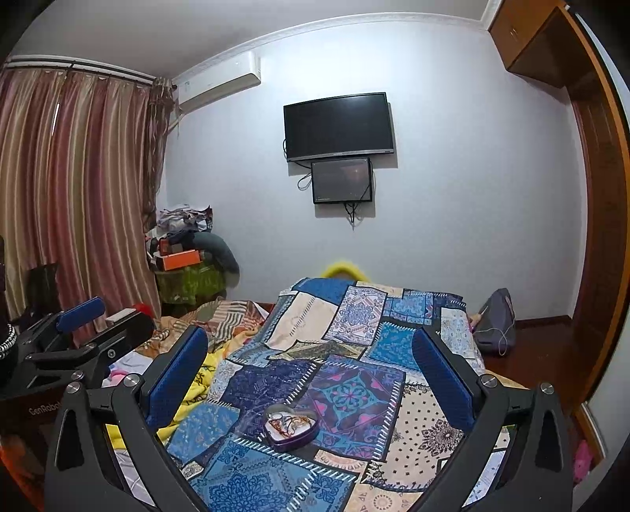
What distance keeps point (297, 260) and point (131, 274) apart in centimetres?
134.1

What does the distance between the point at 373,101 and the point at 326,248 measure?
1.083m

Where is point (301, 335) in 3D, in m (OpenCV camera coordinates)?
(-0.017, 0.251, 0.791)

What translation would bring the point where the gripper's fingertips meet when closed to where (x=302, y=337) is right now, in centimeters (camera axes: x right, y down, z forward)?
(-1.7, 22.0, 65.5)

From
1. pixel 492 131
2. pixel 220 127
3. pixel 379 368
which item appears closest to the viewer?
pixel 379 368

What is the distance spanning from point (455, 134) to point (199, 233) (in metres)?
1.972

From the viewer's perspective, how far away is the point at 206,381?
59.2cm

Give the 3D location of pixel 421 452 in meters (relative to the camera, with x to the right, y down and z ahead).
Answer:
(0.194, 0.324, 0.281)

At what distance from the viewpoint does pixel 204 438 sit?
1.316 ft

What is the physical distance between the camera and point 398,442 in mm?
318

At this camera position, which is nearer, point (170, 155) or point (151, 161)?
point (151, 161)

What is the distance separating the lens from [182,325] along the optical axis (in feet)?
3.398

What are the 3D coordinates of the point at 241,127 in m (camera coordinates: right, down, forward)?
(-0.525, -1.080, 1.707)

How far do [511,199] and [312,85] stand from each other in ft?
5.400

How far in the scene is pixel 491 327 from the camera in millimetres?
1172

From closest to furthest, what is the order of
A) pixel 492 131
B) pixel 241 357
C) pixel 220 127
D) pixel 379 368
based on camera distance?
1. pixel 379 368
2. pixel 241 357
3. pixel 492 131
4. pixel 220 127

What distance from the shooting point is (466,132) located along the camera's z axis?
1.201 m

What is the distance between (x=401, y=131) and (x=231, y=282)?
1.789 meters

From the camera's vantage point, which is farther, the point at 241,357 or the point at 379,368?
the point at 241,357

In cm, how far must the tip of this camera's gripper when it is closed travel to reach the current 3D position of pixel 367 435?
37.4

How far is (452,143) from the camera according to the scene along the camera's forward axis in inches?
49.59

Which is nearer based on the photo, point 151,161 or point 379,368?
point 379,368

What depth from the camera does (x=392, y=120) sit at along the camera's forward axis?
1.356 m

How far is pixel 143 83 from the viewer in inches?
59.42

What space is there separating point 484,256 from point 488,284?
0.214 metres

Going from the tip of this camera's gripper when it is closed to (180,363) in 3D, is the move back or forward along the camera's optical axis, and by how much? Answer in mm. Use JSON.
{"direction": "back", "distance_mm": 47}

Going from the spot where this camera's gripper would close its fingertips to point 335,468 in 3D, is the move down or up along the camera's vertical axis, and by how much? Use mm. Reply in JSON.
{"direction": "down", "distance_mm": 289}
